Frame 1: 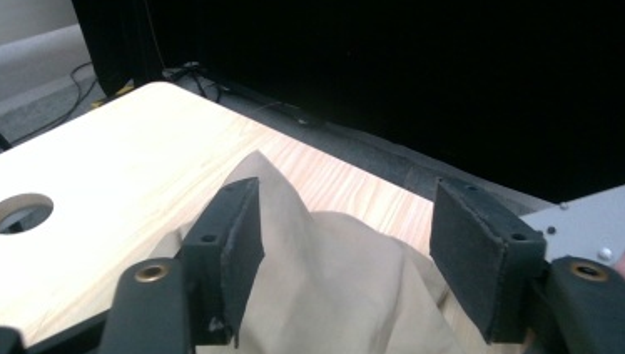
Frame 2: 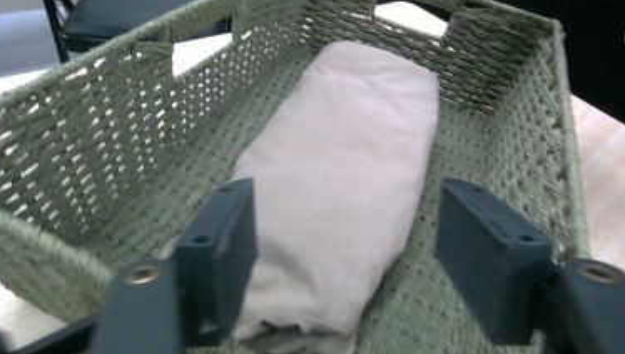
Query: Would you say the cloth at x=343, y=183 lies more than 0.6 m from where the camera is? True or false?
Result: false
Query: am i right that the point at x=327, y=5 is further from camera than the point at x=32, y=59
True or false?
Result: false
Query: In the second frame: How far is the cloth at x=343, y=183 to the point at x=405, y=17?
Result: 0.45 m
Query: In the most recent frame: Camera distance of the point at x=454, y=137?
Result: 0.39 m
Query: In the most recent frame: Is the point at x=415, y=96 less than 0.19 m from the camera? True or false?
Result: false
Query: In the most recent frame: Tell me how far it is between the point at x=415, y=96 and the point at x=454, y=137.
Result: 0.09 m
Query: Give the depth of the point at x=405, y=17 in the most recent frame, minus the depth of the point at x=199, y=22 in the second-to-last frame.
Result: -0.95 m
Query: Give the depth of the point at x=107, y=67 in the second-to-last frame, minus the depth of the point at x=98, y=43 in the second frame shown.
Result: 0.48 m
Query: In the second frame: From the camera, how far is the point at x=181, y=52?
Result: 0.42 m
